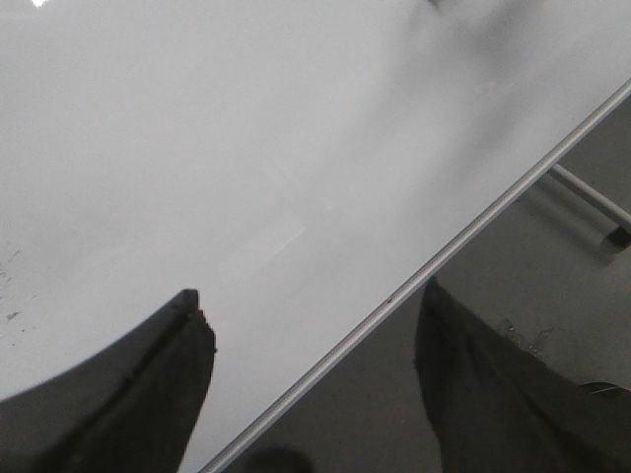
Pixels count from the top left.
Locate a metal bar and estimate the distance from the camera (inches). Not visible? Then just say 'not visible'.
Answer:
(x=592, y=202), 49.1 inches
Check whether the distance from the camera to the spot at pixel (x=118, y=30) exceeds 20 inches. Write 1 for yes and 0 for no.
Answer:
0
